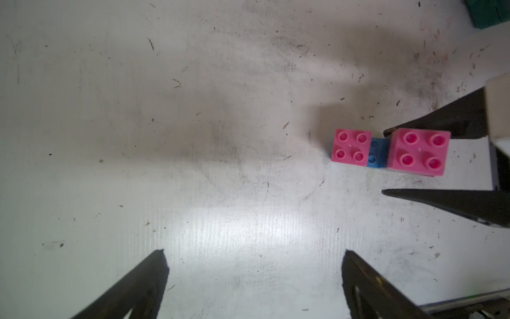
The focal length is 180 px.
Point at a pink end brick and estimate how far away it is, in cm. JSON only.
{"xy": [418, 147], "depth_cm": 15.9}
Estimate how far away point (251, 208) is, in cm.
21.2
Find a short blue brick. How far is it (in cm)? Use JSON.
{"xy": [379, 144], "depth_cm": 19.0}
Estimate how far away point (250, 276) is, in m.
0.218
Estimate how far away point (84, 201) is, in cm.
17.3
